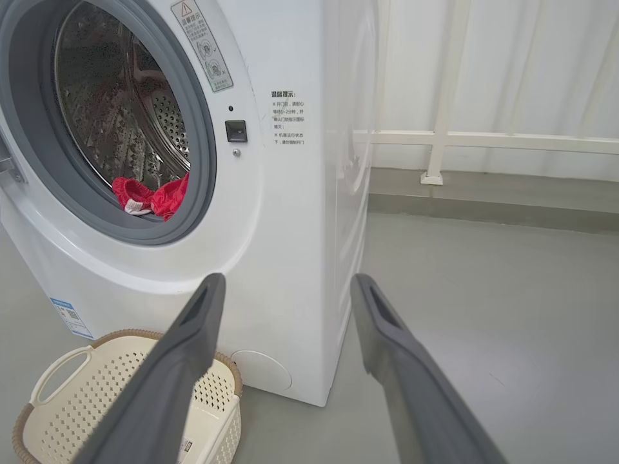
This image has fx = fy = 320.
### whether the spot at (452, 111) is farther from the viewer than the spot at (24, 383)
True or false?
true

### whether the white railing @ (510, 138) is farther from the viewer than the spot at (66, 441)
True or false?
true

### whether the spot at (460, 241) is farther from the viewer than the spot at (128, 222)
True or false?
true

### whether the spot at (529, 152) is farther from the viewer than the spot at (324, 246)
True or false?
true

### distance from the white railing @ (510, 138) to the spot at (128, 222)?
My estimate is 120.5 centimeters.

### Next, the distance between the spot at (24, 383) and the spot at (324, 246).
It comes to 74.7 centimeters.

